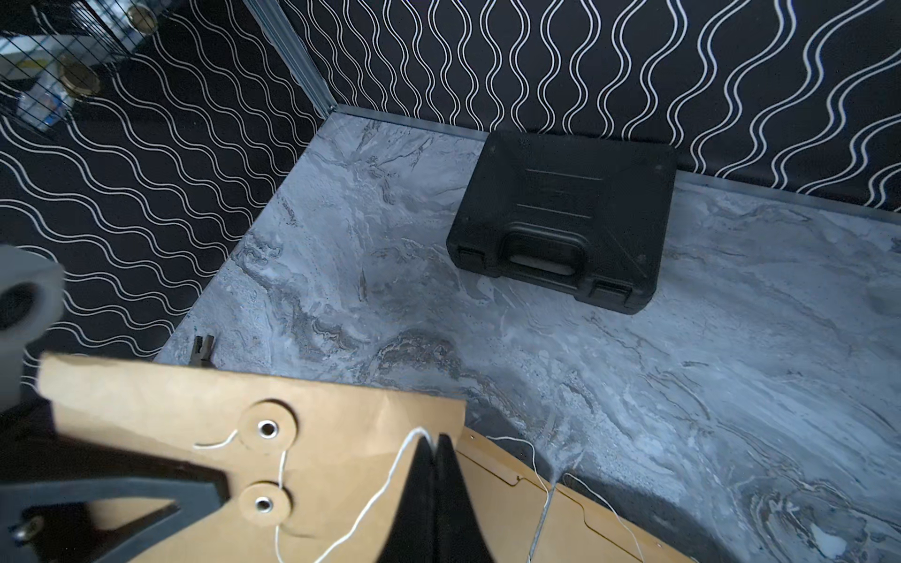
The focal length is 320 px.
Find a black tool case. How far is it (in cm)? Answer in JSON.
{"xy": [564, 206], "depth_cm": 37.5}
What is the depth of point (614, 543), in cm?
29.2
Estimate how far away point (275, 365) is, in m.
0.470
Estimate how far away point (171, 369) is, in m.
0.129
